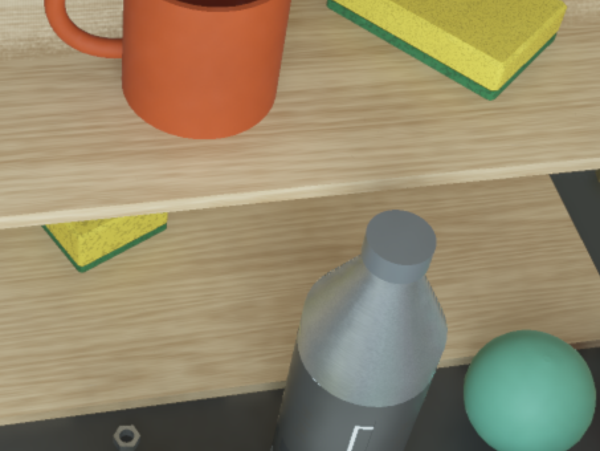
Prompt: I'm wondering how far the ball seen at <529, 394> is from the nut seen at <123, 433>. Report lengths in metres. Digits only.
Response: 0.219

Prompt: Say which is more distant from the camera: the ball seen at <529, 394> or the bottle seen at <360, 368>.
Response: ball

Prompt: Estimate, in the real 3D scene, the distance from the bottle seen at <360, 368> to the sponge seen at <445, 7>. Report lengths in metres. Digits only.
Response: 0.196

